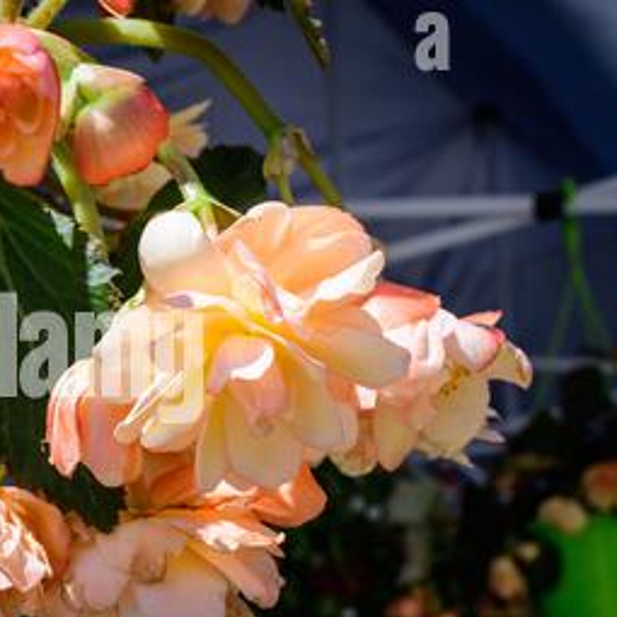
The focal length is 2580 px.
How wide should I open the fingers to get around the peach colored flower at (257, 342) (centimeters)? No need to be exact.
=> Around 8 centimeters across.
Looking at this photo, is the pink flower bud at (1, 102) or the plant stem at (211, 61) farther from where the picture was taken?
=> I'd go with the plant stem.
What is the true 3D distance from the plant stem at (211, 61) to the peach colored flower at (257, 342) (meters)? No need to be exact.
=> I'd say 0.19 meters.
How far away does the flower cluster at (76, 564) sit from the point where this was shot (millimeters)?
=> The depth is 787 millimeters.
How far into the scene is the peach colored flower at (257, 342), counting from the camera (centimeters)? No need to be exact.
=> Around 70 centimeters.
